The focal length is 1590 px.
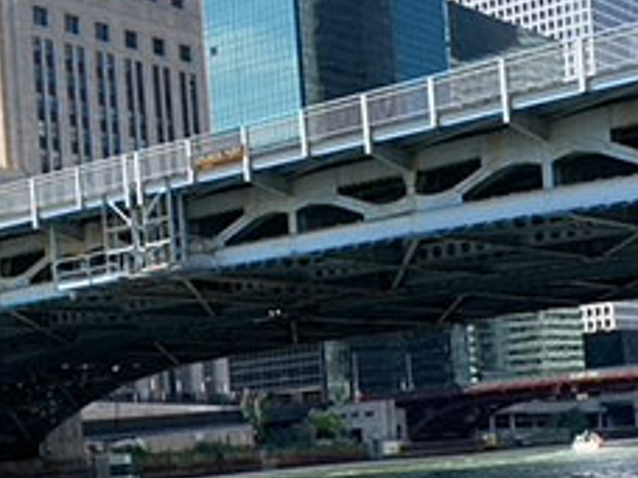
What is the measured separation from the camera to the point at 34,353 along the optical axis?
2427 inches

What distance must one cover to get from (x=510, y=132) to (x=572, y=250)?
7.92m

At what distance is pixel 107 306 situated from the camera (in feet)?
172

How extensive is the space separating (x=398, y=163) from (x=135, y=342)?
77.1 ft

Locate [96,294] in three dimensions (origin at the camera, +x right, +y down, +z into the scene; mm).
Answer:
(-6735, 1707, 49049)

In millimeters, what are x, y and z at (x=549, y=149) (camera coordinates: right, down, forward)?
(5800, -2253, 39572)

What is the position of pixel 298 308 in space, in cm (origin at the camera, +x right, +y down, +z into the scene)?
(-73, 251, 5722)

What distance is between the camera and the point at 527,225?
139ft

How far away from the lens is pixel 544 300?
191 feet

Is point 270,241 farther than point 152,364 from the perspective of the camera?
No

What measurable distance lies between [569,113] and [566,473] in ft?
85.1

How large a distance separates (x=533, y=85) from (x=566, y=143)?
6.55 feet

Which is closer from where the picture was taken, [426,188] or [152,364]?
[426,188]

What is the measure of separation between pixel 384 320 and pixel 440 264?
16.2 meters

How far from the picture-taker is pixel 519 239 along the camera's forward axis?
4391 centimetres

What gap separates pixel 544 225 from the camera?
42423 millimetres

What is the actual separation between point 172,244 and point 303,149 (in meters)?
5.34

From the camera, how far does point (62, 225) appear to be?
166 feet

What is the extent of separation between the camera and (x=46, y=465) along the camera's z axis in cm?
7986

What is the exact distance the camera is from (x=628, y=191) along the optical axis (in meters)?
36.7
